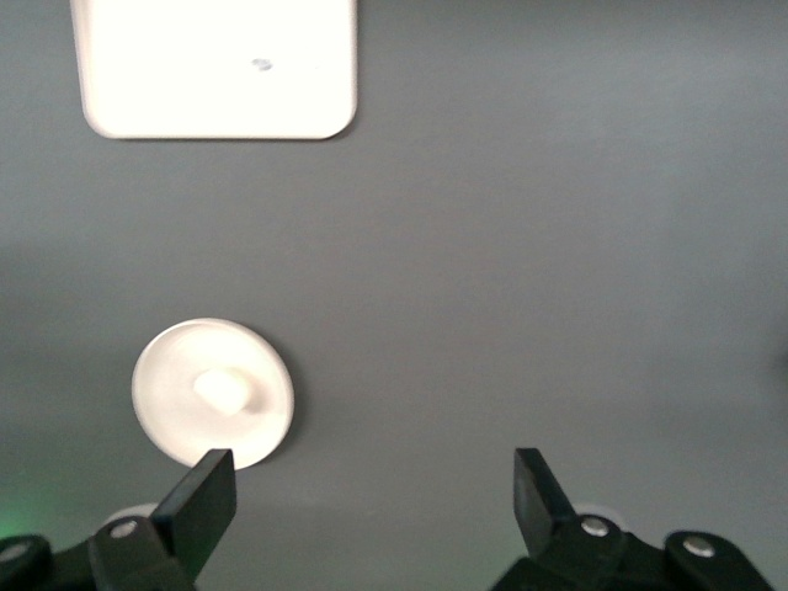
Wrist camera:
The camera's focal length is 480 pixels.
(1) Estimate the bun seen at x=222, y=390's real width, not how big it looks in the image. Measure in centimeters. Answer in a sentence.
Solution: Edge to edge, the bun seen at x=222, y=390 spans 6.4 centimeters.
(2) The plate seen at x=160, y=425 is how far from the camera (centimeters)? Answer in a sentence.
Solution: From the viewpoint of this photo, the plate seen at x=160, y=425 is 60.1 centimeters away.
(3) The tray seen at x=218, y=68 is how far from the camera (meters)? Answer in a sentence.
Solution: The camera is separated from the tray seen at x=218, y=68 by 0.527 meters.
